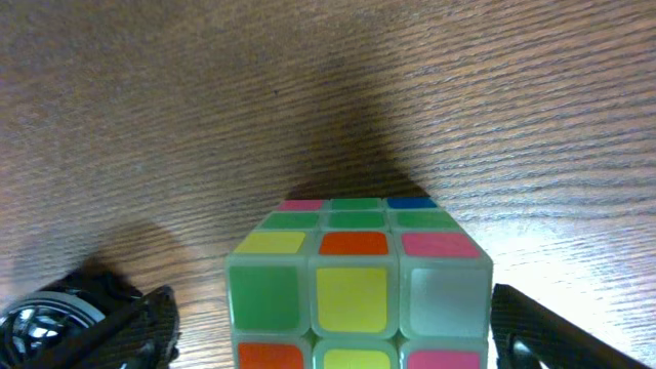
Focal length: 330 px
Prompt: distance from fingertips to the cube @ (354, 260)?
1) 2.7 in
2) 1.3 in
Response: 2)

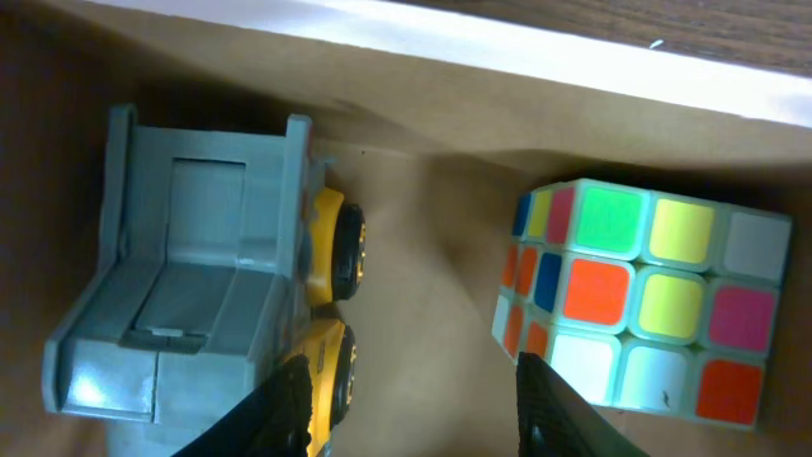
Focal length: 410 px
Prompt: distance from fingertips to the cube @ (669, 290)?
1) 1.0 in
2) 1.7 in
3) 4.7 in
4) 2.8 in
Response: 4)

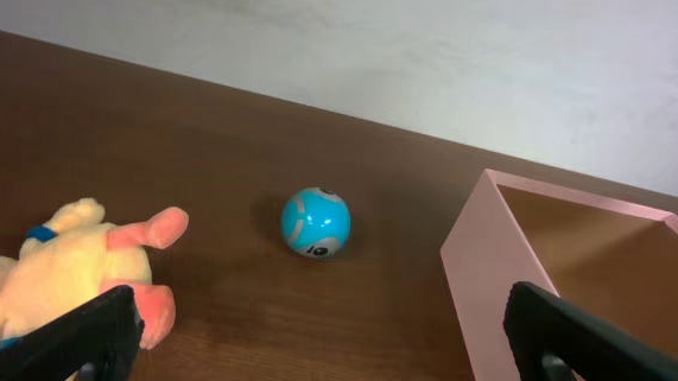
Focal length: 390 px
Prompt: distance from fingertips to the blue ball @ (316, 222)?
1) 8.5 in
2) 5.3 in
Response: 1)

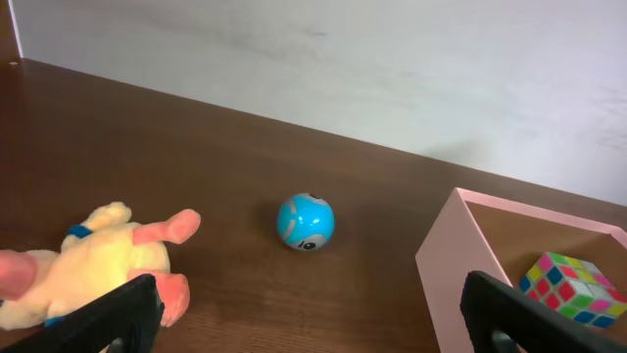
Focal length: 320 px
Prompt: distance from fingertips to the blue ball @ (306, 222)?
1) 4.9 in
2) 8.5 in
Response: 2)

